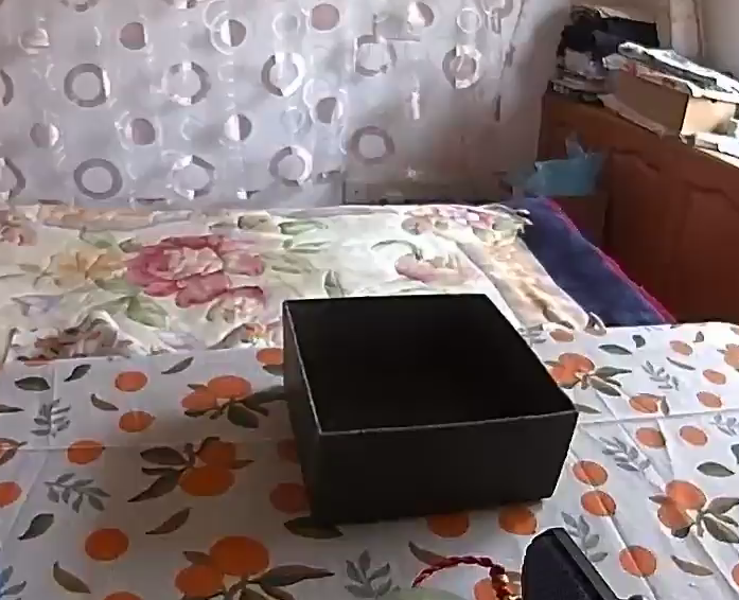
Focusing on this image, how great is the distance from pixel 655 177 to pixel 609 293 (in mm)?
769

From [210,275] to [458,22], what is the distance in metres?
1.436

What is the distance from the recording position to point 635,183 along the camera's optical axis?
6.177 feet

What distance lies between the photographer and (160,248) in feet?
4.141

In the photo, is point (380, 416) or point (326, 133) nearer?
point (380, 416)

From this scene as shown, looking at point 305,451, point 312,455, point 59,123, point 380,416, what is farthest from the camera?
point 59,123

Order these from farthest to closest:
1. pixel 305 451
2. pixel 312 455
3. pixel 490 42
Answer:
pixel 490 42, pixel 305 451, pixel 312 455

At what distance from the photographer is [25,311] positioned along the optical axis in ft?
3.197

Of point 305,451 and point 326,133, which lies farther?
point 326,133

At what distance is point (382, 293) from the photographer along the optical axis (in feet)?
3.801

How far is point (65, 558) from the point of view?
256mm

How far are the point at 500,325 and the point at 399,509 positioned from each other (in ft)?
0.428

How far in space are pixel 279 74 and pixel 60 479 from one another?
194.2 cm

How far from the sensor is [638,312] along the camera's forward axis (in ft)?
3.789

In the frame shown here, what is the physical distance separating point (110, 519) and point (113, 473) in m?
0.034

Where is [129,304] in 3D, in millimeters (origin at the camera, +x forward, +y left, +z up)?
(1056, 404, -5)

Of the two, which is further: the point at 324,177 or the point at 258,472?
the point at 324,177

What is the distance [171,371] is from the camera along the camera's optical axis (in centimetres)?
39.9

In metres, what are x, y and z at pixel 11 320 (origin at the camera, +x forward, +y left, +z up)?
(0.928, 0.567, -0.025)

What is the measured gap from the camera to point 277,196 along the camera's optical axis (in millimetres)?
2224

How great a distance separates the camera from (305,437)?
12.16 inches

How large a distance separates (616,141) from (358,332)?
5.998 feet

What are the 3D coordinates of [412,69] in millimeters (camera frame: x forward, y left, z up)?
(2138, -166, 786)
